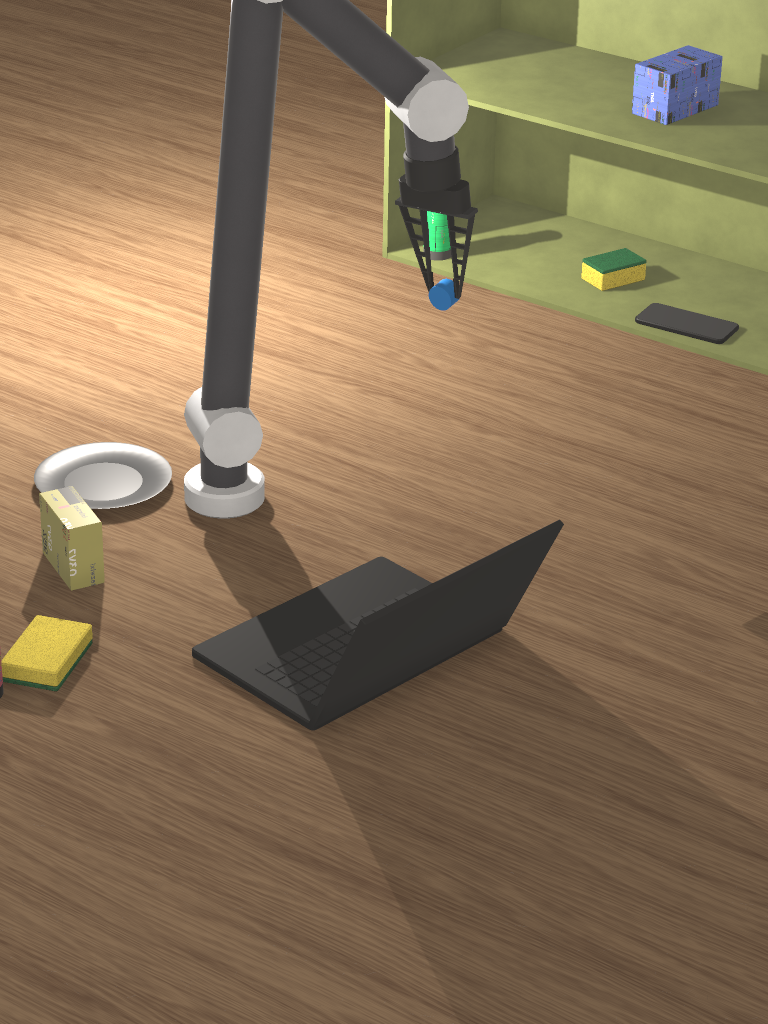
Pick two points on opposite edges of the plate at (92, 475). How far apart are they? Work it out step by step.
True span: about 18.1 cm
Edges: (34, 475), (171, 475)
Span in pixels = 171 - 34 = 137 px
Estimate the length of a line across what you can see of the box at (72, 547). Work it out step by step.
True span: about 13.2 cm
Edges: (69, 487), (75, 589)
Span in pixels = sqrt((75 - 69)^2 + (589 - 487)^2) = 102 px
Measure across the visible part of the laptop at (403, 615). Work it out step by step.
True span: about 39.1 cm
Edges: (248, 691), (552, 543)
Span in pixels = sqrt((552 - 248)^2 + (691 - 543)^2) = 338 px
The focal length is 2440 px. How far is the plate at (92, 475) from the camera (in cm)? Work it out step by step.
Distance = focal length * true span / span in pixels = 2440 * 18.1 / 137 = 322.4 cm
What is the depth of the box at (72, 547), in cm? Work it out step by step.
Distance = focal length * true span / span in pixels = 2440 * 13.2 / 102 = 315.8 cm
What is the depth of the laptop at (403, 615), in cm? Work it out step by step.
Distance = focal length * true span / span in pixels = 2440 * 39.1 / 338 = 282.3 cm
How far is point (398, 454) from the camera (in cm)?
333.4
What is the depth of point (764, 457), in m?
3.344
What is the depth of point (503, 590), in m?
2.843
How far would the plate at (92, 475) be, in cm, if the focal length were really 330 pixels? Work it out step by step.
Distance = focal length * true span / span in pixels = 330 * 18.1 / 137 = 43.6 cm
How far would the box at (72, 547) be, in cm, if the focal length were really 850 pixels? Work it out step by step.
Distance = focal length * true span / span in pixels = 850 * 13.2 / 102 = 110.0 cm
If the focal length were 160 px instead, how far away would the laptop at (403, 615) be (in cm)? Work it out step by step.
Distance = focal length * true span / span in pixels = 160 * 39.1 / 338 = 18.5 cm
